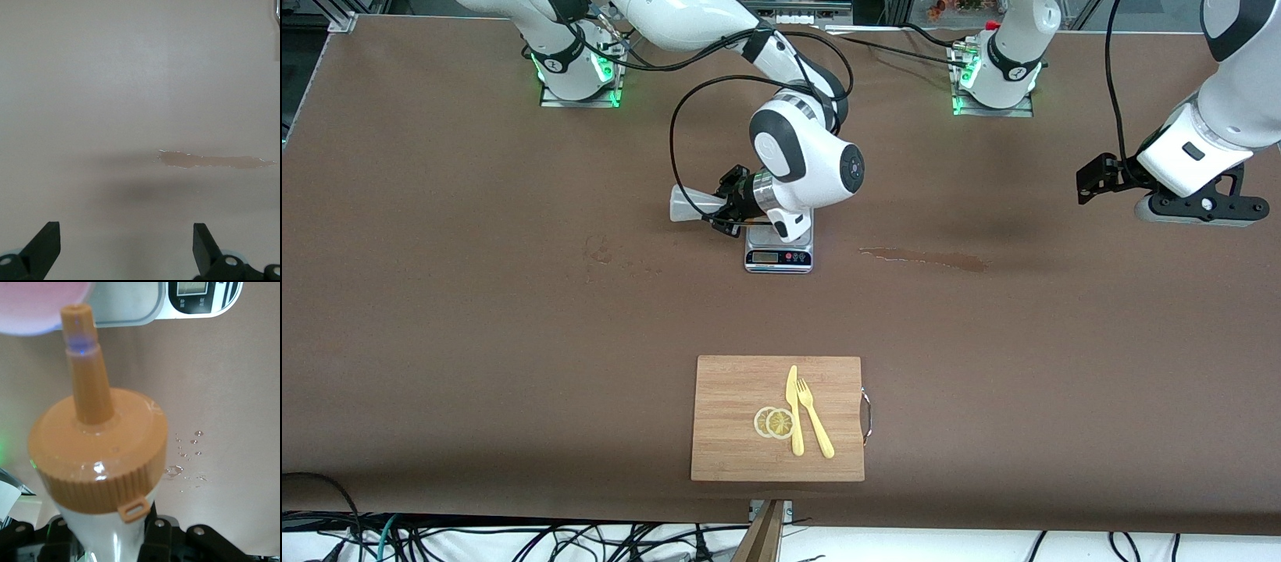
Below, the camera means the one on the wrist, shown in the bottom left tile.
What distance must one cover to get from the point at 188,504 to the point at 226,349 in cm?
46.1

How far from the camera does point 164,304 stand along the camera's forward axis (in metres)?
0.175

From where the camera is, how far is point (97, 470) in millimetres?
68

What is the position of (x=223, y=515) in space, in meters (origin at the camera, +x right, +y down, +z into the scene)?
(0.229, 0.257, 0.624)

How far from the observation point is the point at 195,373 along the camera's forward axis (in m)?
0.251

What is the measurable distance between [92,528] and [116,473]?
0.111 feet

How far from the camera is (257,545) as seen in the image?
886mm

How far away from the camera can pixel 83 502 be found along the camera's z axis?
0.237ft

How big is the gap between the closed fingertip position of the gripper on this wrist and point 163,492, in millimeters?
397

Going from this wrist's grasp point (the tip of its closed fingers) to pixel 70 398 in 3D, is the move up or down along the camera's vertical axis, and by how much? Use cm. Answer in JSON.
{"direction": "up", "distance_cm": 7.0}

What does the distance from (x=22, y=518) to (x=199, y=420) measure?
3.092 ft

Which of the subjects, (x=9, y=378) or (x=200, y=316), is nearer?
(x=200, y=316)

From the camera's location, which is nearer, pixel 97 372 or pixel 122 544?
pixel 97 372

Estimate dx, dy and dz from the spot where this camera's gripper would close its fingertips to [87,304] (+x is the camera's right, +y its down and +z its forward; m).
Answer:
(-0.024, -0.148, 0.002)

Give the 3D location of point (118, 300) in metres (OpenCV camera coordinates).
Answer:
(-0.015, -0.088, 0.162)

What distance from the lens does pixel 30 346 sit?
241 millimetres

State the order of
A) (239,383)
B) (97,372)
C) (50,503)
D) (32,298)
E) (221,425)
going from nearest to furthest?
1. (97,372)
2. (32,298)
3. (239,383)
4. (221,425)
5. (50,503)

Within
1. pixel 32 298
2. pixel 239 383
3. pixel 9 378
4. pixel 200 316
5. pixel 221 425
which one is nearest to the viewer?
pixel 32 298

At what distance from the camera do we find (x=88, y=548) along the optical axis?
10.7cm

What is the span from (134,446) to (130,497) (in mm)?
17

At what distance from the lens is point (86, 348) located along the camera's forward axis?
0.063 m

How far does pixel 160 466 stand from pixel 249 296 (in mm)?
177

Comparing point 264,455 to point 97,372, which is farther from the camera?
point 264,455

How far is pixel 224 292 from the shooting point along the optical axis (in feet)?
0.544

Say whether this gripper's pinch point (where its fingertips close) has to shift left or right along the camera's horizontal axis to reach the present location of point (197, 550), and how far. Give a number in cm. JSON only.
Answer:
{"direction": "right", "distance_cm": 4.1}

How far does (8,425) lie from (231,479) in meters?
0.422

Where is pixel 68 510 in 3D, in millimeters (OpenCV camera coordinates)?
(-25, 31, 78)
